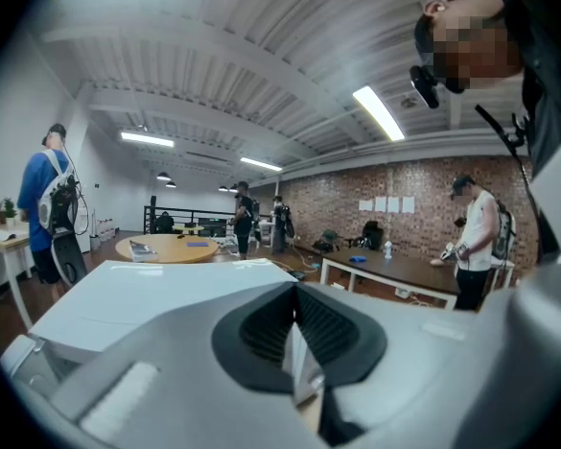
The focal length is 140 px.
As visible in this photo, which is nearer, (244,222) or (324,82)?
(324,82)

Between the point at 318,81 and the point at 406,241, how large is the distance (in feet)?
9.486

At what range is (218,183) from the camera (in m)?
4.700

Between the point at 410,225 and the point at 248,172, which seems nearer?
the point at 410,225

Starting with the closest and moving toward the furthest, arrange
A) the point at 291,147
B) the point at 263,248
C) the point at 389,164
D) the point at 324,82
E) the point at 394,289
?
the point at 324,82, the point at 394,289, the point at 389,164, the point at 291,147, the point at 263,248

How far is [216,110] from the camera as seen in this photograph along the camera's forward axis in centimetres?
206.5

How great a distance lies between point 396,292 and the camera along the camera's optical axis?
65.75 inches

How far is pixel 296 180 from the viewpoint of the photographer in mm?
4438

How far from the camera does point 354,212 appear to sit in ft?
9.539

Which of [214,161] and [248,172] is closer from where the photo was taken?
[214,161]

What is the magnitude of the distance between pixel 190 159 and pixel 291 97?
12.343 feet

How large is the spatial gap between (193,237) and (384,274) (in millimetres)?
1907

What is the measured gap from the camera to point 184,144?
3275 mm

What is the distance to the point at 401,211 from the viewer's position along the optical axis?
2126 mm

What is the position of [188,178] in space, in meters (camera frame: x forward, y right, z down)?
(4.394, -3.184, -1.509)

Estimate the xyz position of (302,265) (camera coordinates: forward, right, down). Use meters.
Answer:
(2.970, 0.455, 0.859)

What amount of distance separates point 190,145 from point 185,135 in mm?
367

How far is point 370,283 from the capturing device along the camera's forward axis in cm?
209.4

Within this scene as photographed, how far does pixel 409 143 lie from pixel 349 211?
5.895 feet

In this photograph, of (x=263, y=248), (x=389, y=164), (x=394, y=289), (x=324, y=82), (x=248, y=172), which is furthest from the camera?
(x=248, y=172)

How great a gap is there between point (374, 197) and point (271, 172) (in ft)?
11.578

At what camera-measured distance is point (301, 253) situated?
3.759m

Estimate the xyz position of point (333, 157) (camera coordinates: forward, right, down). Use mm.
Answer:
(3042, 1233, -1559)
